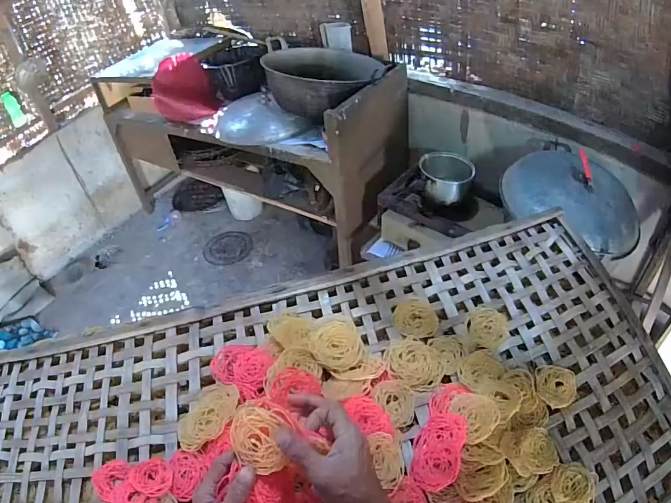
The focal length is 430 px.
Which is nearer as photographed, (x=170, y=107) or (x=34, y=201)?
(x=170, y=107)

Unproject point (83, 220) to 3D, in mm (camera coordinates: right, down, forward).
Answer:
(-1348, -180, 2037)

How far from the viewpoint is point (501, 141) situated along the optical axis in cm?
146.5

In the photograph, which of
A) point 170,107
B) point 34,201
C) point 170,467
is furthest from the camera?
point 34,201

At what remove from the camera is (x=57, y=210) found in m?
1.888

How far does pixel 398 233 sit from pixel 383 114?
408 millimetres

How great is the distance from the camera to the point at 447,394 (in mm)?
547

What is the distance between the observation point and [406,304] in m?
0.669

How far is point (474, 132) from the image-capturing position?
4.929 feet

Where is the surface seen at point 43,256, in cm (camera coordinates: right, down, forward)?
(-153.0, 1.5, 190.2)

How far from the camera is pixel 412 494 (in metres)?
0.448

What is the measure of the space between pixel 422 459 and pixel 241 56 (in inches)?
67.84

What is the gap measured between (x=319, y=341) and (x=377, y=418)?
148 millimetres

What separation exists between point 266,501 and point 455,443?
23.9 centimetres

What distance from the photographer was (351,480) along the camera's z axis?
14.09 inches

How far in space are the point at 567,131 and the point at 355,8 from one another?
0.925 meters

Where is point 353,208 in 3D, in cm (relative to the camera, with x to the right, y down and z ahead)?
(6.3, -14.3, 144.7)

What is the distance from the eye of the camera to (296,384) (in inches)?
21.39

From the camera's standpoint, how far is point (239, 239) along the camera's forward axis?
2.109 meters

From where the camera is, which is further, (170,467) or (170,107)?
(170,107)

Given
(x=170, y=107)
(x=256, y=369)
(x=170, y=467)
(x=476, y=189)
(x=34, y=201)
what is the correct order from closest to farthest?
(x=170, y=467) < (x=256, y=369) < (x=476, y=189) < (x=170, y=107) < (x=34, y=201)

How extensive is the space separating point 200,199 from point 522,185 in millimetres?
1752

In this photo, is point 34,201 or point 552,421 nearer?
point 552,421
